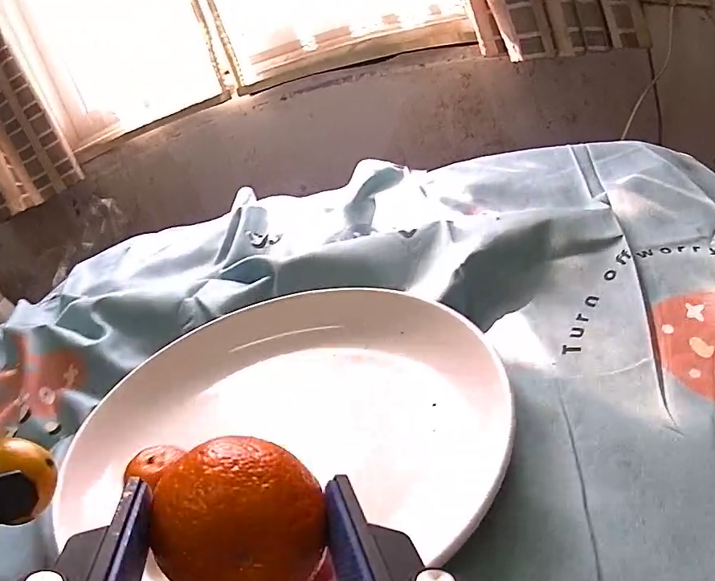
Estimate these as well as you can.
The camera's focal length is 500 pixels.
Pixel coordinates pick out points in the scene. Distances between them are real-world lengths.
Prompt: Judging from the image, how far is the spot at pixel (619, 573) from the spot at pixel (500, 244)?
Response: Approx. 23.9 cm.

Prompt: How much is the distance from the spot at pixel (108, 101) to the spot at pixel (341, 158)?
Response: Approx. 58.7 cm.

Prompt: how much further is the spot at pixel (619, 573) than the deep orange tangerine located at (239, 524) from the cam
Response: Approx. 5.6 cm.

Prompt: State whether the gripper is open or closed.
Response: The gripper is partly open, with its jaws on either side of an orange fruit.

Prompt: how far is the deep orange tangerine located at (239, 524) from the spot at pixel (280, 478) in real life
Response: Approx. 1.4 cm.

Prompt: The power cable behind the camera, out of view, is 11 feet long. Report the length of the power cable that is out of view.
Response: 11 feet

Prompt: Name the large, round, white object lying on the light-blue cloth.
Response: It is a white plate.

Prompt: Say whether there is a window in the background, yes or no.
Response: Yes, there is a bright window in the background.

